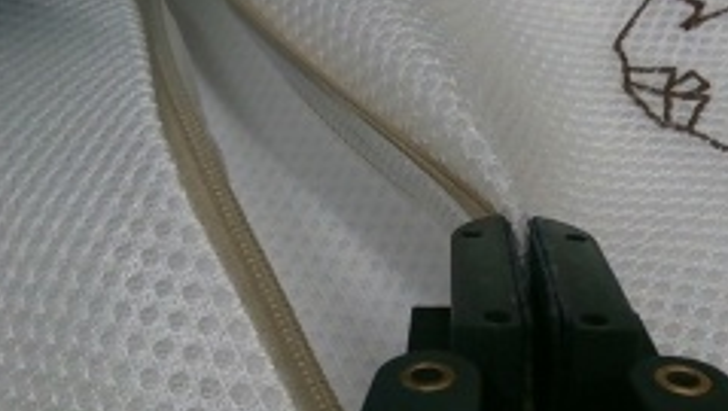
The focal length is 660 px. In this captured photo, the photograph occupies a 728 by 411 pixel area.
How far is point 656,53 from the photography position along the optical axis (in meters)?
0.160

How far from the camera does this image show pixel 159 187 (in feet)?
0.431

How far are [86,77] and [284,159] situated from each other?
0.053m

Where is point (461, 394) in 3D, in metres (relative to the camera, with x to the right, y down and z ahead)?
(0.010, 0.019, 0.067)

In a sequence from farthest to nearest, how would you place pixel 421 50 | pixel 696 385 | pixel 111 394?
pixel 421 50 > pixel 111 394 > pixel 696 385

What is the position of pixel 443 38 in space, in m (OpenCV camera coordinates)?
(0.020, -0.040, 0.162)

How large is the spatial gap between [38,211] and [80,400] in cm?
4.3

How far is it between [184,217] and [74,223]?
0.066ft

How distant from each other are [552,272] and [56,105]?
12.0 centimetres

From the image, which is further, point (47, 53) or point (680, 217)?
point (47, 53)

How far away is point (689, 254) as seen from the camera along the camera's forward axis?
119 millimetres

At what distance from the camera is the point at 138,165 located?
5.41 inches

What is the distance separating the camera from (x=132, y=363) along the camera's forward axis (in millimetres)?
105

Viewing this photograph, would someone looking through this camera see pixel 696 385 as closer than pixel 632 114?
Yes

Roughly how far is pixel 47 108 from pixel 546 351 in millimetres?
126

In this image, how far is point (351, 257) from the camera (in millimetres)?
124

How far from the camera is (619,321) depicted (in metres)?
0.073

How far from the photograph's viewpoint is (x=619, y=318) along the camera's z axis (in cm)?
7.4

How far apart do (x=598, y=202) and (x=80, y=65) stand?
0.403 ft

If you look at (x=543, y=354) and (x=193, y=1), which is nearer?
(x=543, y=354)

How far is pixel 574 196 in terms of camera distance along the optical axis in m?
0.133

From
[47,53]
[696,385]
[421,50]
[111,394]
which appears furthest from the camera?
[47,53]

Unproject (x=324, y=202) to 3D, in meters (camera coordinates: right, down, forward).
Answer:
(-0.007, 0.000, 0.136)
